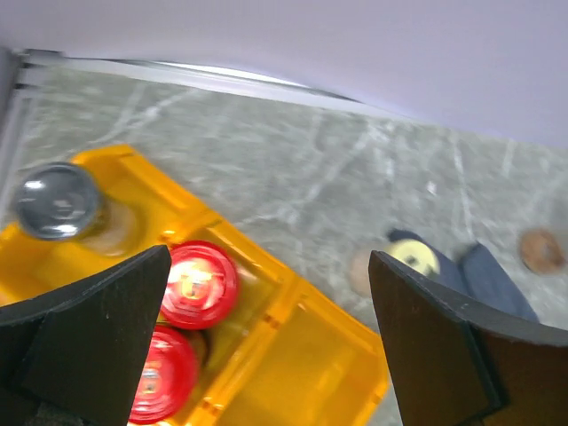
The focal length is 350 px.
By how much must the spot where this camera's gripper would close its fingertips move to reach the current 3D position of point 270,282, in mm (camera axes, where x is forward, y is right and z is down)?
(216, -7, 53)

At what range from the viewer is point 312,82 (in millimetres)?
440

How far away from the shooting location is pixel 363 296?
1.345ft

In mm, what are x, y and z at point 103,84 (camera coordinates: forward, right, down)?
(426, -222, -161)

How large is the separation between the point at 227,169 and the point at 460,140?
1.047 ft

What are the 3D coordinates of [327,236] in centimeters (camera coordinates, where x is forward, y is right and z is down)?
(42.0, 5.3, 2.6)

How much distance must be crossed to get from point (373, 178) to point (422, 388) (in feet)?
1.226

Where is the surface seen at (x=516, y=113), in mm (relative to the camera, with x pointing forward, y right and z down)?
(442, 300, -131)

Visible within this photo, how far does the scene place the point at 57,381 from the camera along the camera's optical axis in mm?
77

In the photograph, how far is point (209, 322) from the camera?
253 millimetres

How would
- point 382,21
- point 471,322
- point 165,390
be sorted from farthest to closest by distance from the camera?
1. point 382,21
2. point 165,390
3. point 471,322

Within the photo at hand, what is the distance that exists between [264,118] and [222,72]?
0.278ft

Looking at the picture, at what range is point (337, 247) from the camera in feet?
1.376

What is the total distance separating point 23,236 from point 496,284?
51.5 cm

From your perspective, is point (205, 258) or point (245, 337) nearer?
point (205, 258)

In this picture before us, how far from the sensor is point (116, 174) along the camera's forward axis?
1.265ft

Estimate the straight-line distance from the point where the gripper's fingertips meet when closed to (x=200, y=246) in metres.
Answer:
0.127

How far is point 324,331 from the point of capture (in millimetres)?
393

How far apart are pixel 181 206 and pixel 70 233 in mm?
119

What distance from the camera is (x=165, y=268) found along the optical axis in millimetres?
145

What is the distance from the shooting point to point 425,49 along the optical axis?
0.361 m

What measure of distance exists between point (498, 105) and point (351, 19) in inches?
9.11

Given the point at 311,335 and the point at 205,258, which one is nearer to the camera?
the point at 205,258

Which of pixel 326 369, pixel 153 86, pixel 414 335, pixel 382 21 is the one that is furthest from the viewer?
pixel 153 86

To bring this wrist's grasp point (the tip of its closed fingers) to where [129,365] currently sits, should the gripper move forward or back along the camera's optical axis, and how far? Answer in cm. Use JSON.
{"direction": "back", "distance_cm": 3.7}

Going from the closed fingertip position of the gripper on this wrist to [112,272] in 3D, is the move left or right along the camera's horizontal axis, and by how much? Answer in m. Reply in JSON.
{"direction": "left", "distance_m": 0.049}

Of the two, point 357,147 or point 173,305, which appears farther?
point 357,147
